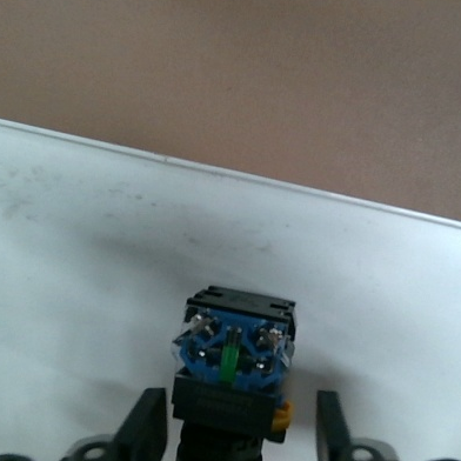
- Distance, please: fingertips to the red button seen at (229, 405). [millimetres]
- The red button seen at (229, 405) is 30 millimetres away.
